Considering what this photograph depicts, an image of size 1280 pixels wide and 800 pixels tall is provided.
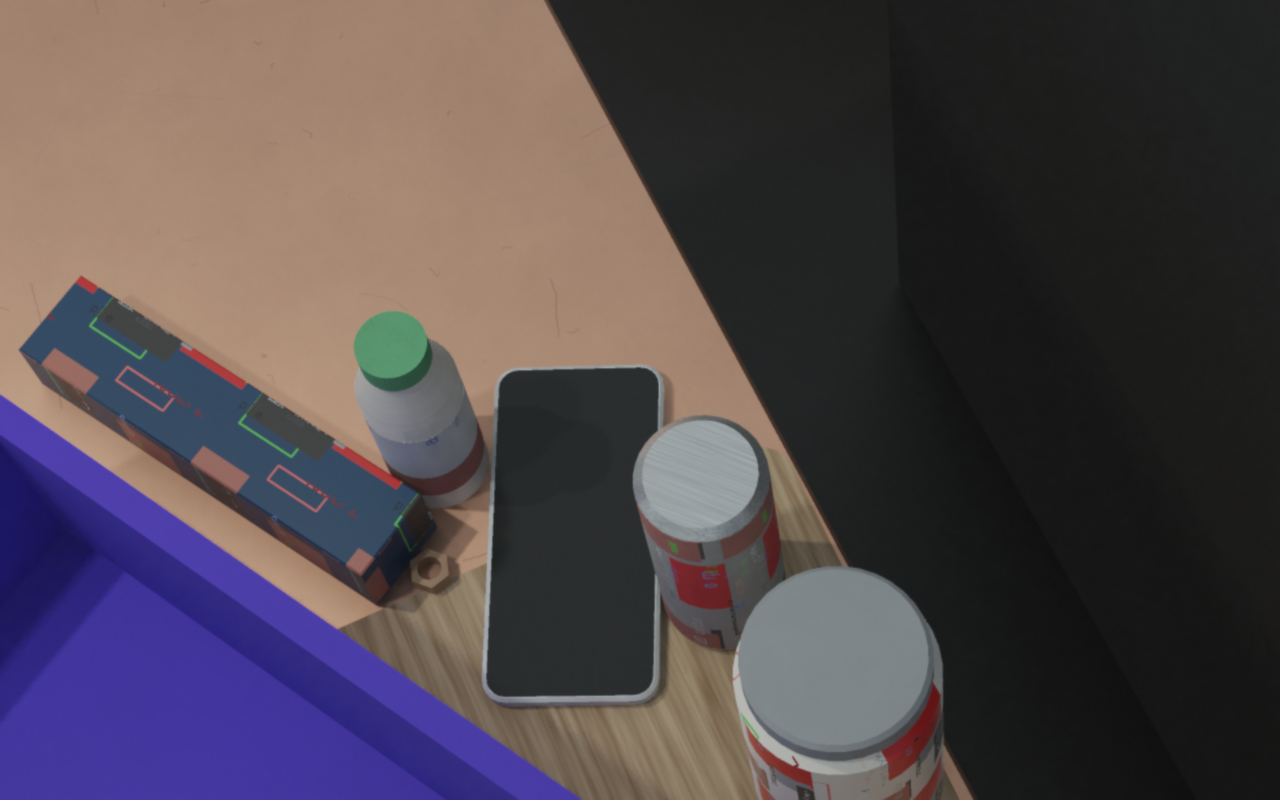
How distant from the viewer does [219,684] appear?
48.57 inches

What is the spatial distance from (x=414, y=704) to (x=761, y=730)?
13.5 centimetres

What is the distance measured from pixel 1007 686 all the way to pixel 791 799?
3.457 feet

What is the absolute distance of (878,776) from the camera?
1.066 meters

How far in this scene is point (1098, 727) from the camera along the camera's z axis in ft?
6.942

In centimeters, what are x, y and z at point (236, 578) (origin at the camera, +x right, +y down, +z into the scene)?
(-15.8, 7.0, 112.6)

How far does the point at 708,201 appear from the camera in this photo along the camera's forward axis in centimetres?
232.7

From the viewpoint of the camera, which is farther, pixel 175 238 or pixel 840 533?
pixel 840 533

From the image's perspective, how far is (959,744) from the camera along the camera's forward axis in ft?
6.960

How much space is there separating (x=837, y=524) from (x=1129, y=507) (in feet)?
1.179

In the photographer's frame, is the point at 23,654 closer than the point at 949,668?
Yes

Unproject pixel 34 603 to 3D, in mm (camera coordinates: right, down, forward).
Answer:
(-265, 89, 1258)

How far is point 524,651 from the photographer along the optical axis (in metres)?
1.220

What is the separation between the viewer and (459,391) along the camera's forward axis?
3.915ft

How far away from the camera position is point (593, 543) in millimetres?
1237

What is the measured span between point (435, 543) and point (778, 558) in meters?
0.167

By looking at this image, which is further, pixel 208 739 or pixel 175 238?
pixel 175 238
